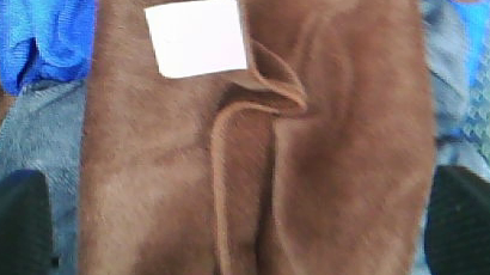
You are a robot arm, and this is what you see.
- how far forward along the gripper's axis is the reddish-brown microfibre towel at (255, 197) relative to the finger tips
In inches, please. Round it.
- ~4 in.
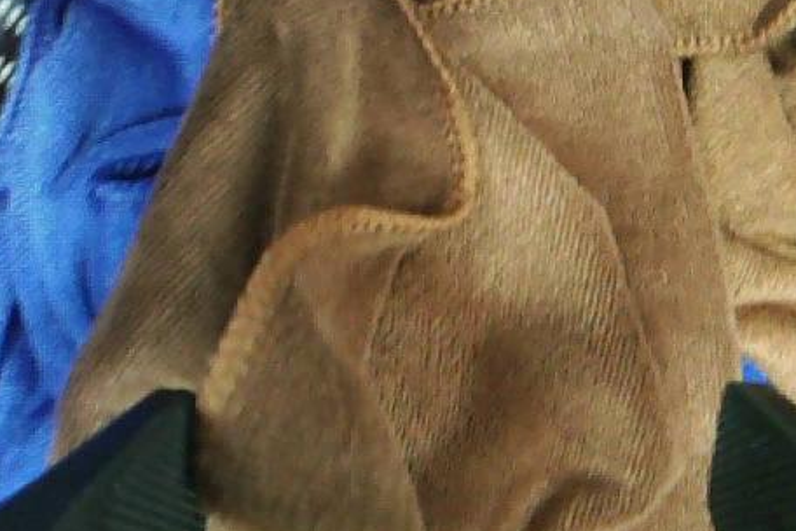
- how far forward along the gripper's axis is the reddish-brown microfibre towel at (439, 273) relative to the finger tips
In inches, please. Round it.
- ~2 in.
